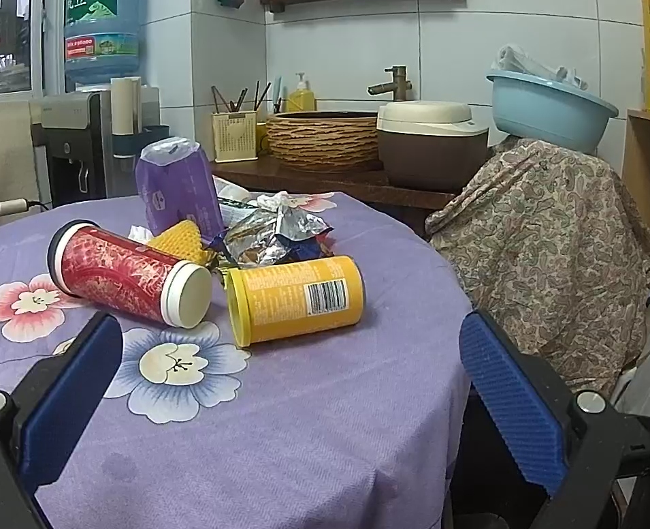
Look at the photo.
i need the depth for the spot at pixel (x=77, y=386)
I need it in millimetres. No need to be exact. -> It's about 86 mm away.
From the camera, how far is the spot at pixel (x=410, y=316)? I need it in millimetres. No need to be exact. -> The spot at pixel (x=410, y=316) sits about 403 mm away.
Say the depth of the spot at pixel (x=282, y=20). I need it in millimetres. No need to be exact. -> Close to 1339 mm.
Along the viewing direction, how far away is the spot at pixel (x=85, y=72)? I need it in millimetres. No need to be exact. -> About 1042 mm from the camera.
Could you figure out which of the spot at pixel (x=82, y=230) and the spot at pixel (x=533, y=283) is farther away? -> Probably the spot at pixel (x=533, y=283).
What distance is there between the spot at pixel (x=282, y=20) and the spot at pixel (x=533, y=283)? I need it in millimetres. No need to be exact. -> My estimate is 1224 mm.
how far the spot at pixel (x=410, y=316) from the spot at pixel (x=85, y=72)
I need it in millimetres. No need to be exact. -> Approximately 1215 mm.
